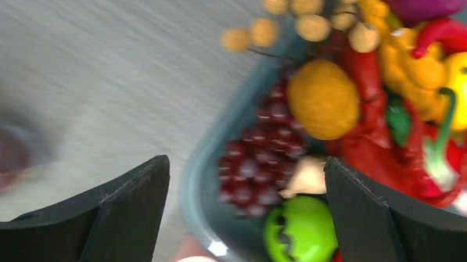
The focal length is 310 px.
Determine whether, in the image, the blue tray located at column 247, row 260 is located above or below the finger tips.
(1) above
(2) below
2
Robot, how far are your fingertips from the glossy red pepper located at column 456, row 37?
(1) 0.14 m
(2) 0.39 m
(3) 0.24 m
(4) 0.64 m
3
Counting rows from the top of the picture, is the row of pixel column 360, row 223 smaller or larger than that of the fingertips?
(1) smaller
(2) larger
2
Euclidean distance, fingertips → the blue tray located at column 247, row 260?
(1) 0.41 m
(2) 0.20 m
2
